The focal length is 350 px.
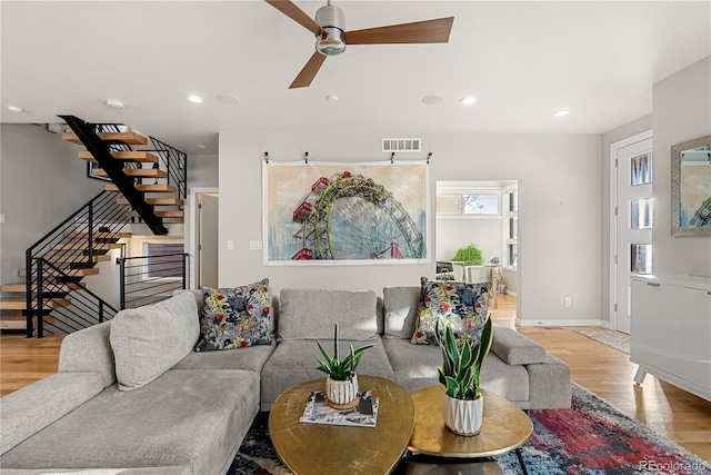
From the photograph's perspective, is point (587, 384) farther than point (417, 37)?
Yes

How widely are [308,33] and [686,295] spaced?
10.6 ft

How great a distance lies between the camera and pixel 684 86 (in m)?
2.98

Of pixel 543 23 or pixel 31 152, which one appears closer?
pixel 543 23

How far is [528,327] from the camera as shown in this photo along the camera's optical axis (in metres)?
4.75

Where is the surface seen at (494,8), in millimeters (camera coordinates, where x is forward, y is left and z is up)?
(2172, -857, 1407)

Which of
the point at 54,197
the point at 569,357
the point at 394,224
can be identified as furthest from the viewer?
the point at 54,197

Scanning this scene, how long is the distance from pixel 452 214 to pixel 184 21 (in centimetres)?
642

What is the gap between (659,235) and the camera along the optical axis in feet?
10.5

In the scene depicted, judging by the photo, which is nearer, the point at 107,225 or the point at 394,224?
the point at 394,224

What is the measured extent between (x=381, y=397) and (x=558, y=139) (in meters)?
4.63

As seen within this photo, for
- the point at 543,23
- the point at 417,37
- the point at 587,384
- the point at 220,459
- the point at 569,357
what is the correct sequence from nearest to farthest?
1. the point at 220,459
2. the point at 417,37
3. the point at 543,23
4. the point at 587,384
5. the point at 569,357

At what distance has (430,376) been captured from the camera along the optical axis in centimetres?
219

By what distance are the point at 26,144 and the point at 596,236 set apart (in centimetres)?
821

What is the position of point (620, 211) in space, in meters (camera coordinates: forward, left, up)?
(4.54, -3.40, 0.33)

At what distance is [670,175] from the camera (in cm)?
307

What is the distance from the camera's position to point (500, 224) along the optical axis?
25.3ft

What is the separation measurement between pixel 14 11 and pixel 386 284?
411cm

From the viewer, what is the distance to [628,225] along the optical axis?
4.42 meters

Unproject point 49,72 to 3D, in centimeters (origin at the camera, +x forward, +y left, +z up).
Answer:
(302, 262, 141)

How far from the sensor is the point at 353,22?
2.34 metres

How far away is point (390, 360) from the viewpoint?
2.33 m

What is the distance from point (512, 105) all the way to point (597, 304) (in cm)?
303
